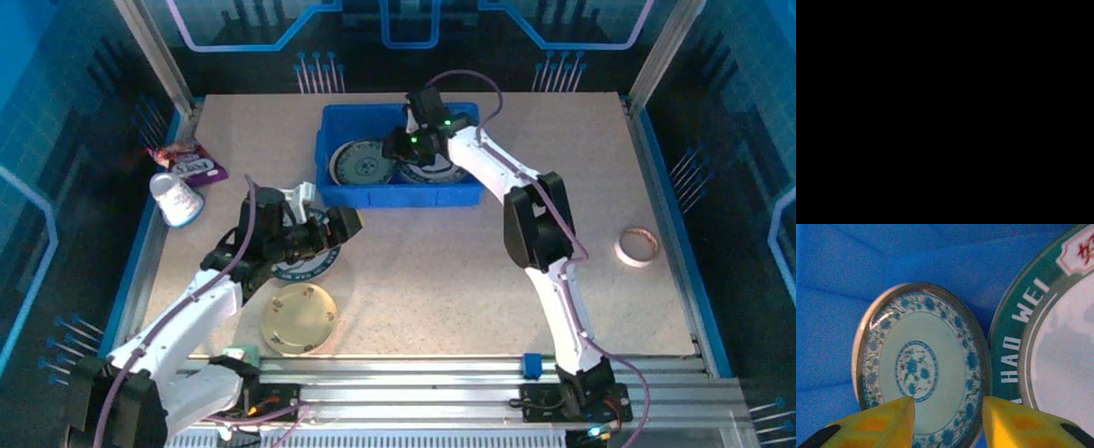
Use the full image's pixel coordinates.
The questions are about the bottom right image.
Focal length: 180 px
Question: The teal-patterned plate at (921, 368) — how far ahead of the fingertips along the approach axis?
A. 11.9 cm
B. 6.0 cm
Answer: B.

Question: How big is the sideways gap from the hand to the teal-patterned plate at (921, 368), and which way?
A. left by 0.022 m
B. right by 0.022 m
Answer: A.

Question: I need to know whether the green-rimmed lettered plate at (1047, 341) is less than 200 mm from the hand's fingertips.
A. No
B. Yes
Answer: B.

